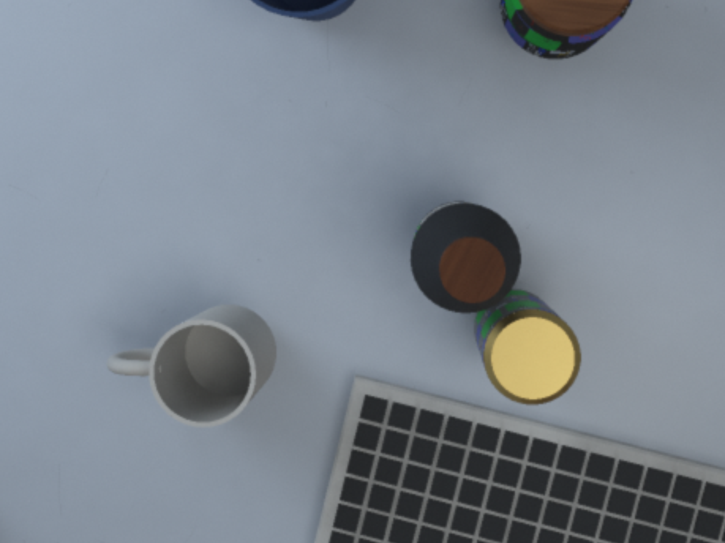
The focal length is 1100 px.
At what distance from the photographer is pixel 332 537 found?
738mm

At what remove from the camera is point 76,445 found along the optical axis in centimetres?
76.1

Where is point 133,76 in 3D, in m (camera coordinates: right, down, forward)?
(-0.156, -0.133, 0.740)

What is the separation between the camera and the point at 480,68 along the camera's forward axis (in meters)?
0.726

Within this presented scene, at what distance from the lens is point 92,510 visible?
2.506 ft

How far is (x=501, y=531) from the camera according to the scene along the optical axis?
0.731 meters

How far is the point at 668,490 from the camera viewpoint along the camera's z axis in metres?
0.722

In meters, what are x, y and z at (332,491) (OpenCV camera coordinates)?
(-0.020, 0.147, 0.739)

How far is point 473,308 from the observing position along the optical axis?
1.940 ft

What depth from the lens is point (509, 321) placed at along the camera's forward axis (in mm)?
605

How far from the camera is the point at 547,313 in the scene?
60.5 centimetres
